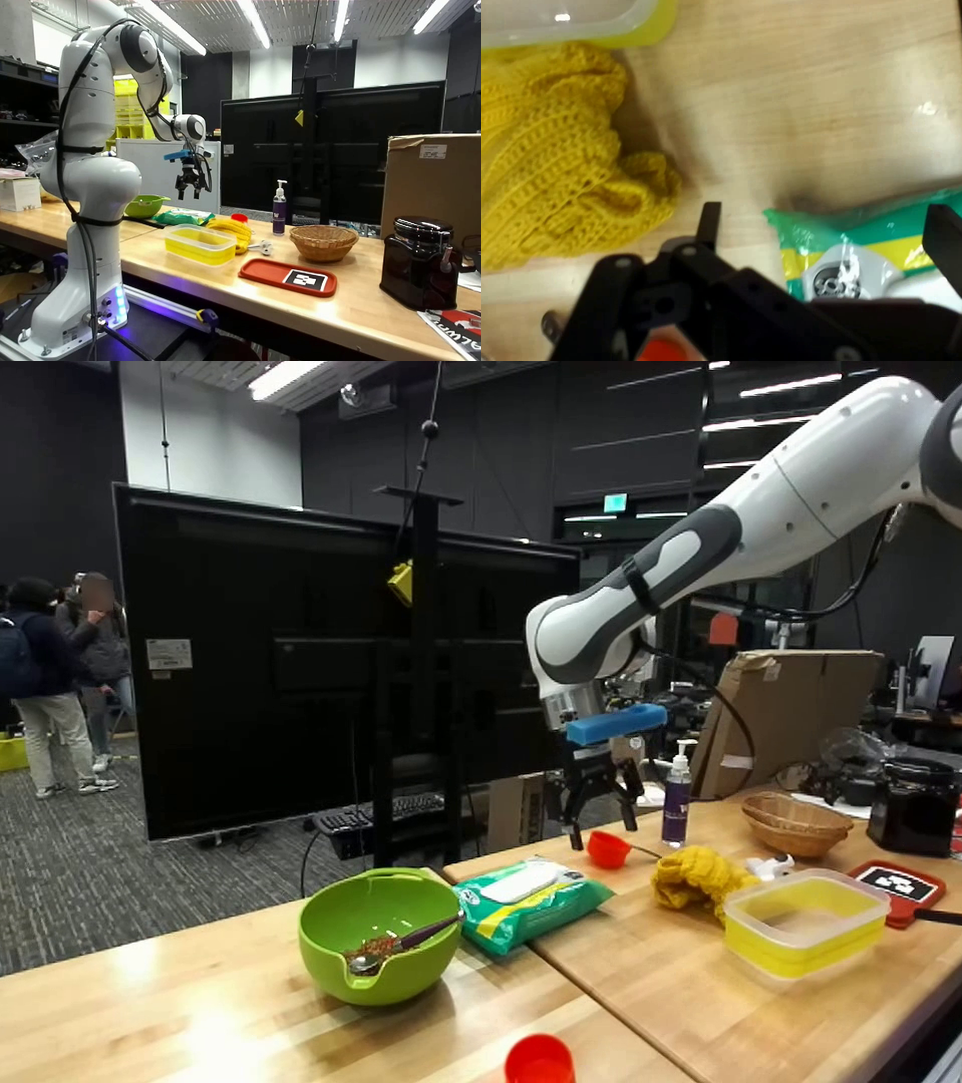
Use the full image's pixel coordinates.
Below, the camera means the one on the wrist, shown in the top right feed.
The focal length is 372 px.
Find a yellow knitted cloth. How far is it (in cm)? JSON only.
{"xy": [553, 168], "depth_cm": 24.1}
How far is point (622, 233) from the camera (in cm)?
25.7
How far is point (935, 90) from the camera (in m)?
0.269
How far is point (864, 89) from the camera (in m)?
0.276
